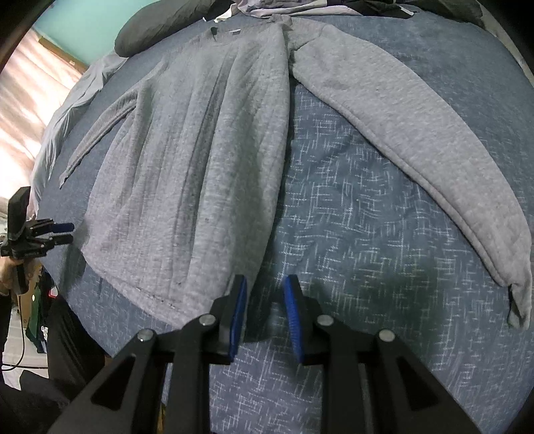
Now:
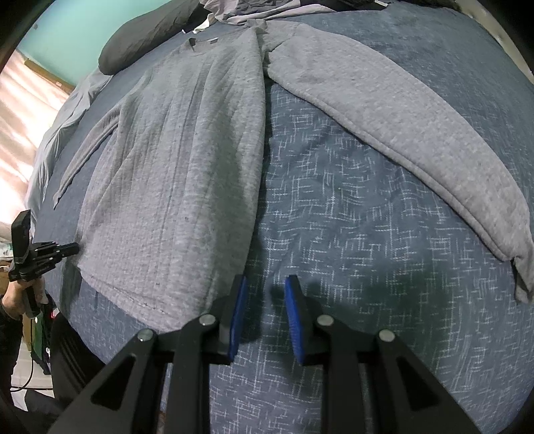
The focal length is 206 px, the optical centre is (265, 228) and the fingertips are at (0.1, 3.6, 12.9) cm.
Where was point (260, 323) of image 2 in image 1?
[271, 325]
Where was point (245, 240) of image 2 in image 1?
[262, 243]
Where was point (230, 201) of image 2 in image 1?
[250, 203]
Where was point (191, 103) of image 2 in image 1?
[212, 93]
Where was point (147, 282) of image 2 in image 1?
[161, 280]
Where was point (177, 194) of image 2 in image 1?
[196, 190]
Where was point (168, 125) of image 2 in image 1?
[187, 114]
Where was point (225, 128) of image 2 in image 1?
[248, 127]
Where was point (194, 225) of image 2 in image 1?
[214, 227]
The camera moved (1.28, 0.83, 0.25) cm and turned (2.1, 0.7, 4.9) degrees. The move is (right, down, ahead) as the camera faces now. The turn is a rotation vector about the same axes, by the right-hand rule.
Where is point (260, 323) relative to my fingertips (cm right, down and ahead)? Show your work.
Same point in image 1: (271, 325)
Lens distortion: too large to triangulate
Depth ≈ 14.3 cm
Right of the camera ≈ -0.3 cm
Down from the camera ≈ 7.2 cm
Offset = (right, down, depth) − fingertips = (-0.3, 7.2, 14.3) − (0.1, 3.6, 12.9) = (-0.4, 3.6, 1.4) cm
Between the fingers? no
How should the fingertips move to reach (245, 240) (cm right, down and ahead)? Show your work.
Same point in image 1: (262, 243)
Lens distortion: small
Without the rotation = (262, 243) rotated by (-2.1, -0.7, -4.9) degrees = (261, 251)
Parallax in x = 261 − 245 = 16 px
Pixels from centre = 261 − 265 = -4 px
Depth = (focal length × move right − pixels from centre × move ahead) / parallax = (206 × 1.28 − (-4) × 0.25) / 16 = (263.68 − (-1)) / 16 = 264.68 / 16 = 16.5 cm
Right of the camera = (x − centre x) × depth / focal length = (245 − 265) × 16.5 / 206 = -1.6 cm
Down from the camera = (y − centre y) × depth / focal length = (240 − 228) × 16.5 / 206 = 1.0 cm
Offset = (right, down, depth) − fingertips = (-1.6, 1.0, 16.5) − (0.1, 3.6, 12.9) = (-1.7, -2.6, 3.6) cm
Between the fingers? no
